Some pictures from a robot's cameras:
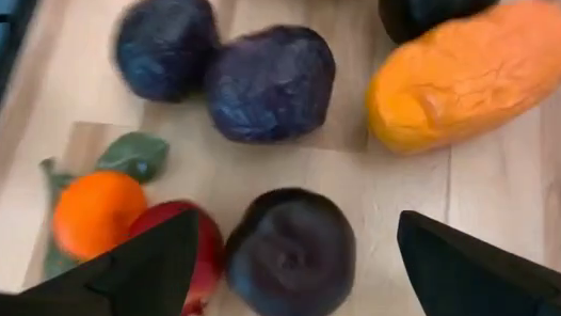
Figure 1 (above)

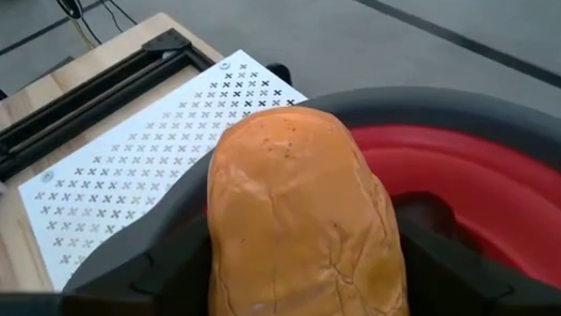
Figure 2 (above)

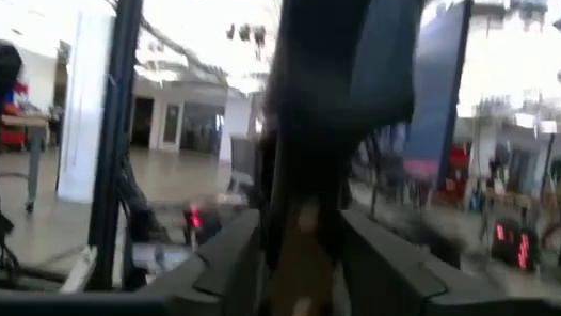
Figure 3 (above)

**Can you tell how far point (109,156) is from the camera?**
54.1 cm

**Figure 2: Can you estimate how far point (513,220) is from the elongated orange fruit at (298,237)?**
11.5 cm

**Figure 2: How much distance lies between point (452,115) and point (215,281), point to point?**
11.6 cm

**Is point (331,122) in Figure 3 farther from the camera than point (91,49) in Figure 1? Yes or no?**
no

